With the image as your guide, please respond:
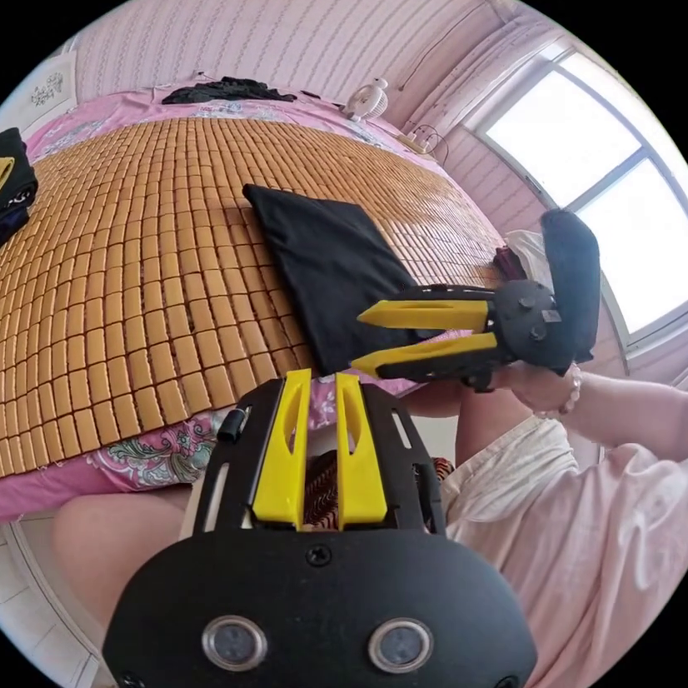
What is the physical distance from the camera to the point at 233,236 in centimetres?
31.9

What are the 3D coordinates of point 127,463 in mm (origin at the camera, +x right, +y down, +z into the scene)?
(-229, 120, 159)

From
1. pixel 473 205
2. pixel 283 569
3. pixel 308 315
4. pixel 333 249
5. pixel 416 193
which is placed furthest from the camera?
pixel 473 205

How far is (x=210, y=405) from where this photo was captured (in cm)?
21.3

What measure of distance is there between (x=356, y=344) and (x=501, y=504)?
12.28 inches

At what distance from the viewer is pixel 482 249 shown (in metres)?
0.857

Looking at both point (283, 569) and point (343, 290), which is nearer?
point (283, 569)

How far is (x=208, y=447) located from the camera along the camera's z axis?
21.4cm

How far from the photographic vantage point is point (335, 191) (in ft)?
1.705

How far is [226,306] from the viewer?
26.8cm

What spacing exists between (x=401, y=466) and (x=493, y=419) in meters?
0.415

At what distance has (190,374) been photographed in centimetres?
21.7

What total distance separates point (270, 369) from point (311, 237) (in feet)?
0.819

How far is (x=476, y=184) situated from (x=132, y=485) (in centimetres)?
260.3

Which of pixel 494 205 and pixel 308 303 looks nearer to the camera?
pixel 308 303

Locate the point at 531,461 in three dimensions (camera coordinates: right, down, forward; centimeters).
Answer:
(30.0, 17.3, 27.0)

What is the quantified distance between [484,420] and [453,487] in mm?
152

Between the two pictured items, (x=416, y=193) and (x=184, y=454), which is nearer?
(x=184, y=454)

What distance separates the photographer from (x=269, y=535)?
1.70 inches

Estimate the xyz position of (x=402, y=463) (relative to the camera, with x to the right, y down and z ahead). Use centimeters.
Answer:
(2.1, 4.0, 7.2)

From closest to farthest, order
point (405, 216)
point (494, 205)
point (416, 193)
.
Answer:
point (405, 216), point (416, 193), point (494, 205)

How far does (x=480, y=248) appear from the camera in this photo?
0.844 m

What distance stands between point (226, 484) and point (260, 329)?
237 millimetres
